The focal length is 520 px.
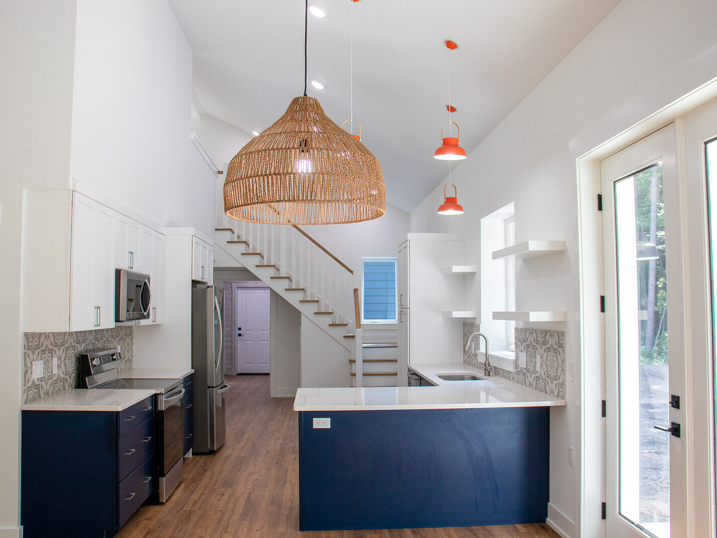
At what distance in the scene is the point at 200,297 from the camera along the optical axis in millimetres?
5148

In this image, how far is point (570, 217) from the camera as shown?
3.20m

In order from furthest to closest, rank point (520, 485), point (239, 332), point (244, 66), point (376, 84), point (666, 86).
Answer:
point (239, 332)
point (244, 66)
point (376, 84)
point (520, 485)
point (666, 86)

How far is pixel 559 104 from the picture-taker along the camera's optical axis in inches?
132

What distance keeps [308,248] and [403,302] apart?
2.30 meters

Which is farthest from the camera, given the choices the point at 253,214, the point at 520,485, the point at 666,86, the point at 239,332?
the point at 239,332

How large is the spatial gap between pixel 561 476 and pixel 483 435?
534 millimetres

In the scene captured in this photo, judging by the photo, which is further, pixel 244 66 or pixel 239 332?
pixel 239 332

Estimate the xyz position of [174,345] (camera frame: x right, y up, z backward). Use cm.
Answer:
(-172, -72, -485)

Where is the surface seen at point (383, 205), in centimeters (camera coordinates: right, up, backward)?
(13, 32, -261)

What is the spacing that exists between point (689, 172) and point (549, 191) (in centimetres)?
122

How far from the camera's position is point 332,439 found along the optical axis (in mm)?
3348

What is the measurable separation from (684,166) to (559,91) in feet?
4.03

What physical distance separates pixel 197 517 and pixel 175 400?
0.94 meters

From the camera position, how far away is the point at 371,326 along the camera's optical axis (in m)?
8.03

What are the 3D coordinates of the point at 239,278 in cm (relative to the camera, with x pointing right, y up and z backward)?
(-204, -16, -889)

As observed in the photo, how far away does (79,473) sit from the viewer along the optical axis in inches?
124

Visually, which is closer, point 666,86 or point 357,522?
point 666,86

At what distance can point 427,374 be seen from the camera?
4.73m

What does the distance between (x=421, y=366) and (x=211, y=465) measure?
2.24 metres

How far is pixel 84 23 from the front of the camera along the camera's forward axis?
340 centimetres

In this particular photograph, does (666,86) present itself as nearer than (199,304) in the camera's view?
Yes

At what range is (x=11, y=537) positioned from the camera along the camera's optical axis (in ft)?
9.96
